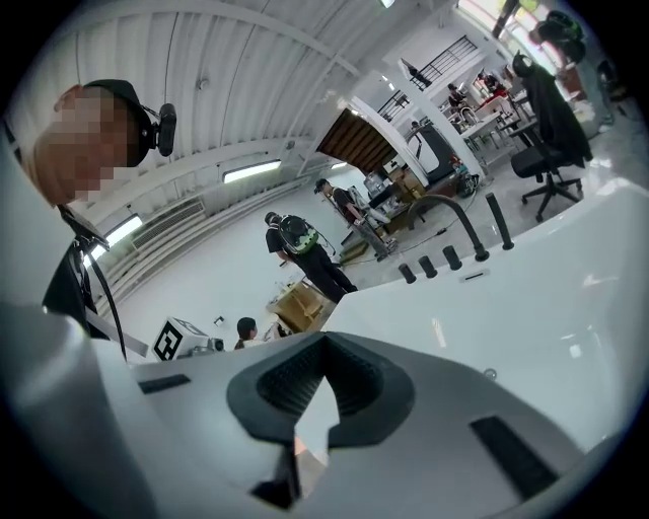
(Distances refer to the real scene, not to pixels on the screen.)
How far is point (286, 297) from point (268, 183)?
2602 millimetres

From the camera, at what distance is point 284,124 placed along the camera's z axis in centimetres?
196.5

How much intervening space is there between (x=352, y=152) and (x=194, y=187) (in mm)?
3568

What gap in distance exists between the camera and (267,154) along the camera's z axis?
234.1 cm

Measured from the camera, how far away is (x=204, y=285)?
7.517ft

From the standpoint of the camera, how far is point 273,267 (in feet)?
9.970

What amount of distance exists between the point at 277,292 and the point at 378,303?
2.548 meters

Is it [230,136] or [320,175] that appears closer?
[230,136]

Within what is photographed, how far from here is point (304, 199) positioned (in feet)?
13.084

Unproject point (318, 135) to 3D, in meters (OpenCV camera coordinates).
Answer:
(-0.082, -2.415, 2.545)

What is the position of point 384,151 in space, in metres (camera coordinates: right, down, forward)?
(1.604, -2.766, 3.357)

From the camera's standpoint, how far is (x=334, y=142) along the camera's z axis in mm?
3067

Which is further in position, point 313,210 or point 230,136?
point 313,210

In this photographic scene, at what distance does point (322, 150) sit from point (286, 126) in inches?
54.49

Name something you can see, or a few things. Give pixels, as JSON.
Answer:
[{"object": "black headset", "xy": [160, 124]}]

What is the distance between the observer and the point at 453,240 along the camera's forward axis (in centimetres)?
128.5

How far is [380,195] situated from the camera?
2.306 m

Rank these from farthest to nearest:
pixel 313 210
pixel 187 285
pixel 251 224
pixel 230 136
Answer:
pixel 313 210 → pixel 251 224 → pixel 187 285 → pixel 230 136
